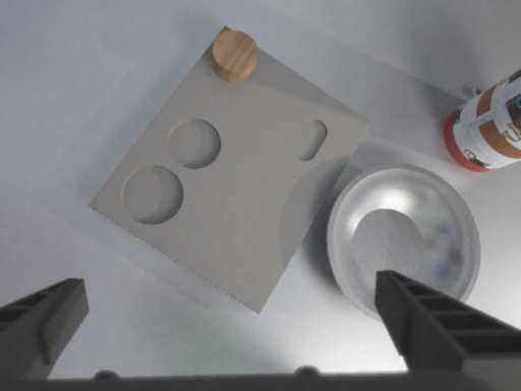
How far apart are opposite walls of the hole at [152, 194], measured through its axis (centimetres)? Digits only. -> 4.8
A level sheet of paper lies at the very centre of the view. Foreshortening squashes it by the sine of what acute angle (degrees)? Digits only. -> 75
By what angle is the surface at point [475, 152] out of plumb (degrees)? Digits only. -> 0
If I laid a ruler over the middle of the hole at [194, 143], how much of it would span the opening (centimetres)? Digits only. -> 4.4
